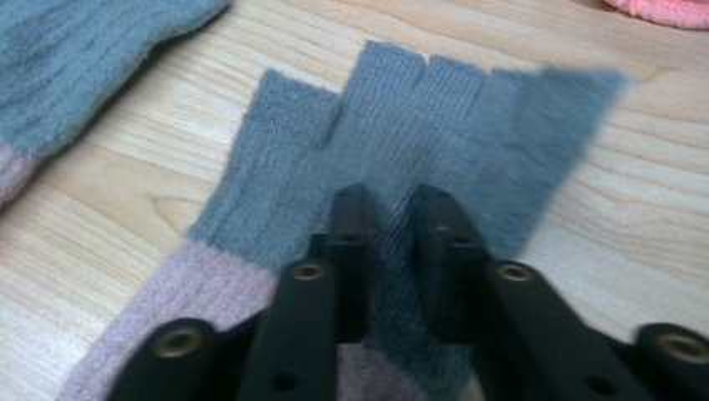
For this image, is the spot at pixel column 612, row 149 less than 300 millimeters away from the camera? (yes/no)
Yes.
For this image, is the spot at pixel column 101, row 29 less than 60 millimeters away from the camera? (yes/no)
No.
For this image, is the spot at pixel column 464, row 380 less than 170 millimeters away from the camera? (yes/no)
Yes.
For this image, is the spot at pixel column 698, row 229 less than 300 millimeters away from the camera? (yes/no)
Yes.
